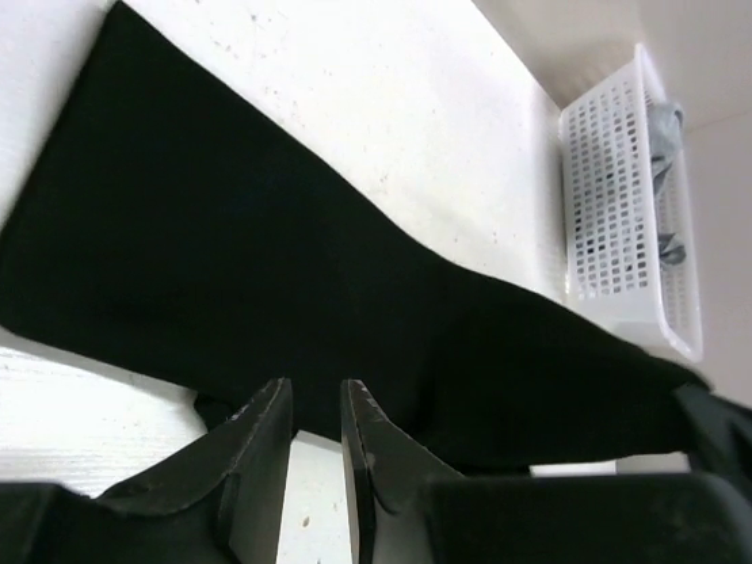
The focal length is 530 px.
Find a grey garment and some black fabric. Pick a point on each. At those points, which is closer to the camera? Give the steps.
Grey garment: pixel (663, 115), depth ≈ 68.7 cm
Black fabric: pixel (179, 244), depth ≈ 25.1 cm
Comparison: 25.1 < 68.7
Closer: black fabric
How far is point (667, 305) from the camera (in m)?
0.730
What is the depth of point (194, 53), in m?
0.275
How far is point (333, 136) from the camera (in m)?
0.349
